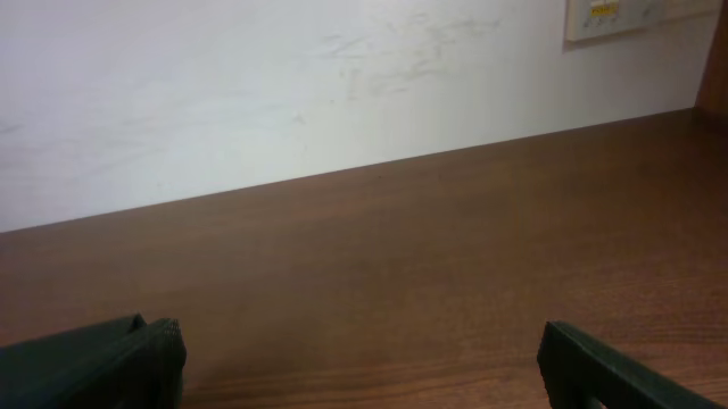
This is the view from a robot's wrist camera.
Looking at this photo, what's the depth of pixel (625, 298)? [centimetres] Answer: Roughly 29.8 cm.
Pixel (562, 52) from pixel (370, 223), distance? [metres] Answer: Roughly 0.398 m.
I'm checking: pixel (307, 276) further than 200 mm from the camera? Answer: Yes.
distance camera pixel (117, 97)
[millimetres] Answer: Roughly 565 mm.
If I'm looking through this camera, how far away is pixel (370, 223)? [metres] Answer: Roughly 0.465 m.
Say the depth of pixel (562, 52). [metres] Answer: Roughly 0.554 m.
